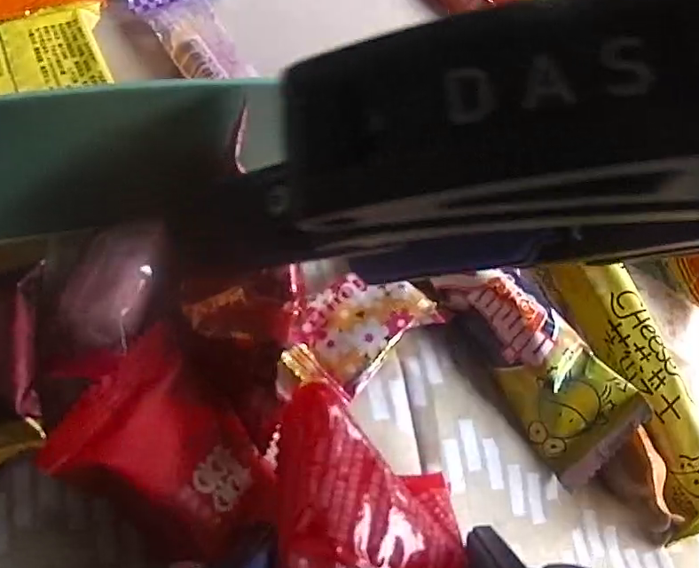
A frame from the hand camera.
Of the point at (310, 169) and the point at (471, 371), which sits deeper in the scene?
I'd go with the point at (471, 371).
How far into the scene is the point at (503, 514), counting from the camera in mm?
It's about 187 mm away.
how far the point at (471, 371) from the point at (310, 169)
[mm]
Around 152 mm.
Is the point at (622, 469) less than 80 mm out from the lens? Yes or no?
No.
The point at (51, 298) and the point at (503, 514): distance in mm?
I'd say 146 mm.
